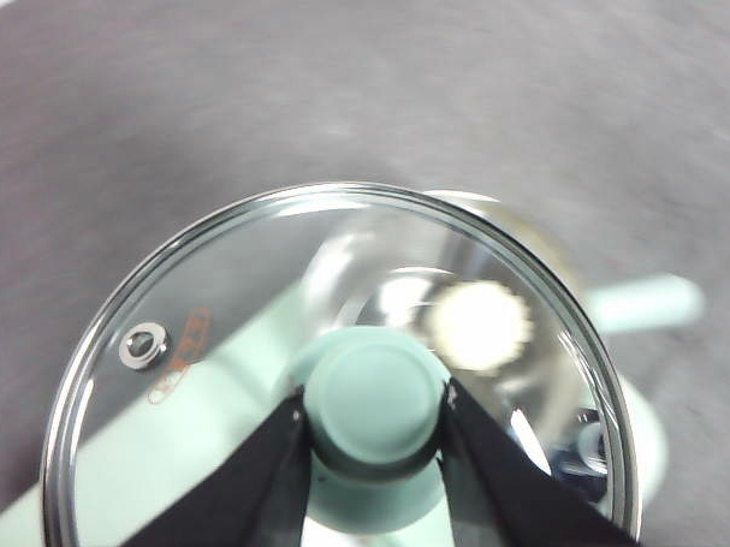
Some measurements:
Is the surface at [77, 123] set back farther from the camera than the surface at [502, 284]?
=> yep
Could you estimate how far the surface at [304, 128] is from the camera? Round it.
=> That's 47 cm.
Give an estimate of the distance between the surface at [502, 284] and the surface at [304, 128]. Round it.
=> Somewhere around 34 cm.
Is the surface at [361, 387] less than 5 cm away from where the picture was taken?
=> nope
Tell me the distance between the surface at [503, 489] and the surface at [28, 505]. Round it.
=> Best guess: 29 cm.
